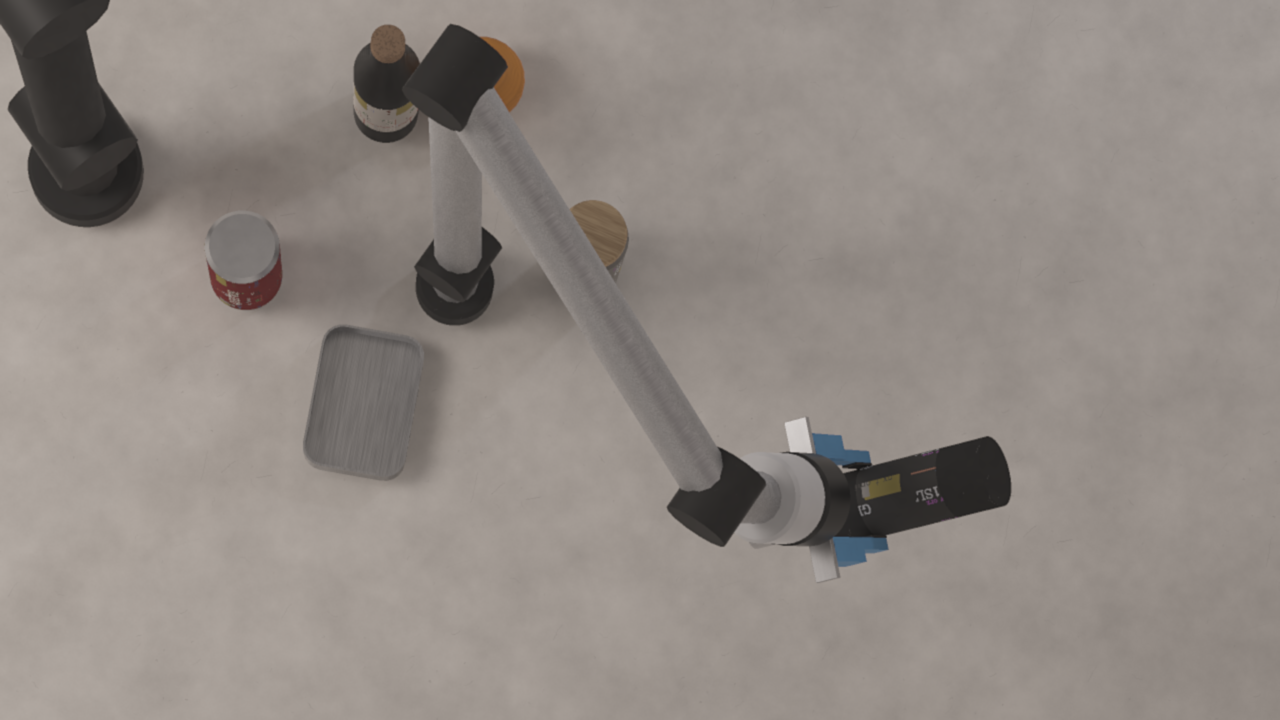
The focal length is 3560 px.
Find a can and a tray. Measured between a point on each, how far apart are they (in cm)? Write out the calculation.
Can: pixel (244, 260), depth: about 313.4 cm
Tray: pixel (363, 402), depth: about 323.8 cm
Offset across the image: about 15.9 cm
Depth offset = 323.8 - 313.4 = 10.4 cm
Total distance = sqrt(offset across the image^2 + depth offset^2) = sqrt(15.9^2 + 10.4^2) = 19.0 cm
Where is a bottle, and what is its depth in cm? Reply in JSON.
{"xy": [384, 86], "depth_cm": 313.3}
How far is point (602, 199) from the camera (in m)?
3.296
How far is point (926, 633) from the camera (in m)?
3.240
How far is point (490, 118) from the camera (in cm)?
261.3
